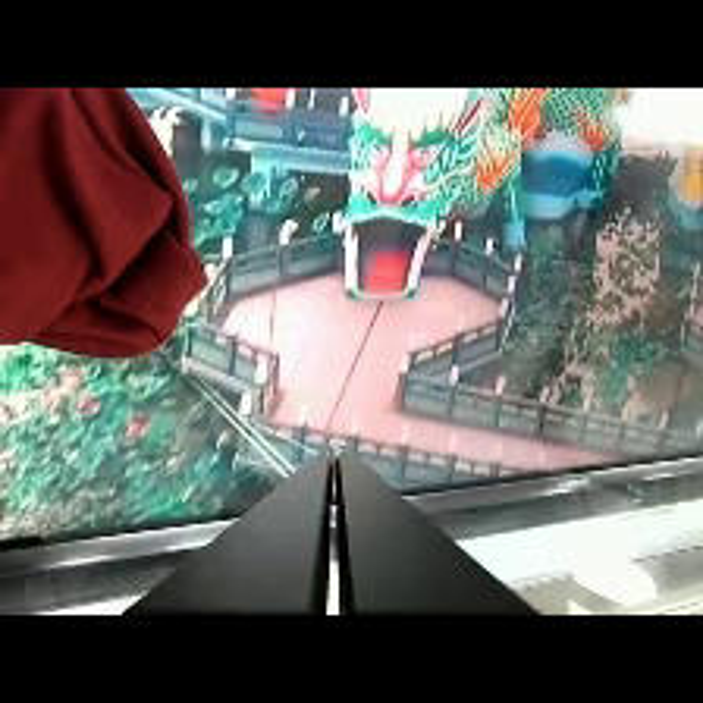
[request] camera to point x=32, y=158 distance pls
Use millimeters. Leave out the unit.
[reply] 253
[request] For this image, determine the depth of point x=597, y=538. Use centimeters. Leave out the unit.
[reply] 49.2
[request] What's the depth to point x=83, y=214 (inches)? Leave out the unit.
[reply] 10.5
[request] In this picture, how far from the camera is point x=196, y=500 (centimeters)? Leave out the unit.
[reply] 36.1
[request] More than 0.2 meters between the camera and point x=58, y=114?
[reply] Yes
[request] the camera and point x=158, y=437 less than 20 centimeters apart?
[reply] No
